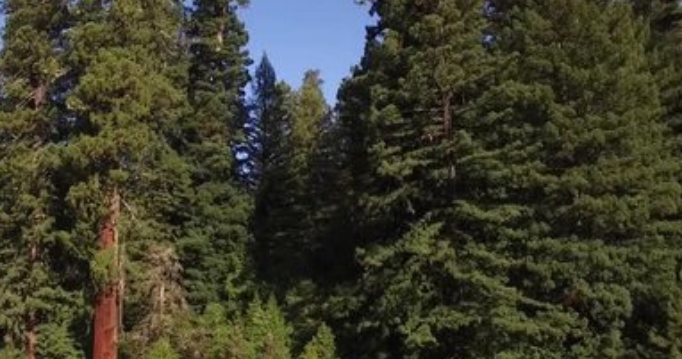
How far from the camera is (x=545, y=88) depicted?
69.7 feet

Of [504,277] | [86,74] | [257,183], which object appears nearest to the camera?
[504,277]

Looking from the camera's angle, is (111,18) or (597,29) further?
(111,18)

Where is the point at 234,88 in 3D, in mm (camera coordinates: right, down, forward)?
(-4545, -3894, 34654)

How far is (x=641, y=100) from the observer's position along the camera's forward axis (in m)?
22.8

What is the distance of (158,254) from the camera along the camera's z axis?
28.0 meters

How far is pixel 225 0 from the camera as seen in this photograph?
3476cm

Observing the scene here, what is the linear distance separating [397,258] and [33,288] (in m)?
12.8

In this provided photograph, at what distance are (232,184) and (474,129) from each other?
1262 cm

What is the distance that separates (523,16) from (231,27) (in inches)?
624

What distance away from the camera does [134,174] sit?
88.7 ft

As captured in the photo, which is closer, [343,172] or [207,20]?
[343,172]

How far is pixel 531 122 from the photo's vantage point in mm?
22182

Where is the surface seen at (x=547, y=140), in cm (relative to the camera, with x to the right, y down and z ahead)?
(511, -100, 2119)

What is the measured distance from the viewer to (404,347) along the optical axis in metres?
21.8

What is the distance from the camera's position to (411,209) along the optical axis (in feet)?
71.9

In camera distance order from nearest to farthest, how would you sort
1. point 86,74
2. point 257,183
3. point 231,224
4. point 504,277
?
point 504,277 < point 86,74 < point 231,224 < point 257,183

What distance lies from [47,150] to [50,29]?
504 cm

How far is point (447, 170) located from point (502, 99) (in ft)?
7.55

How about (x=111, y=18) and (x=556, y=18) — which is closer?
(x=556, y=18)

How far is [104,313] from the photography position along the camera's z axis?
2586 centimetres

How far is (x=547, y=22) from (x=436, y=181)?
5000mm

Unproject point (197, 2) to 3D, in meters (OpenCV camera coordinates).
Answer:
(-6.24, -7.68, 34.97)
